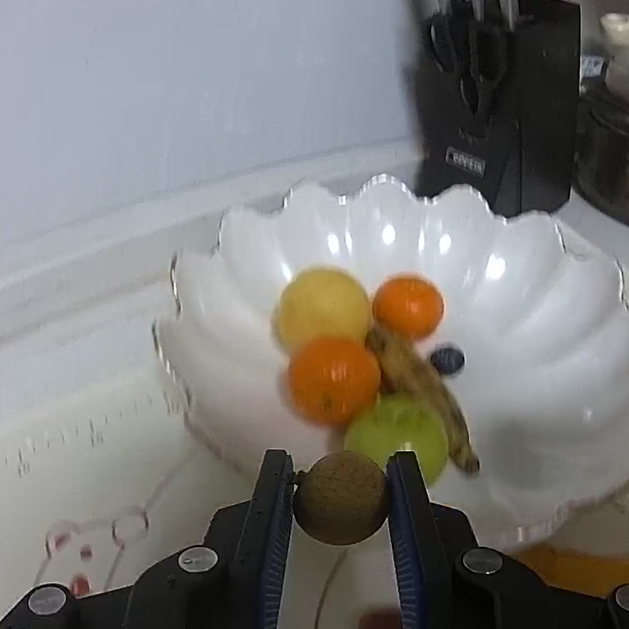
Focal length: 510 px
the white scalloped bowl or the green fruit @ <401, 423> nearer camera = the green fruit
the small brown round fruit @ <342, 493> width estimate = 22 mm
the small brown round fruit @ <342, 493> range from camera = 106 mm
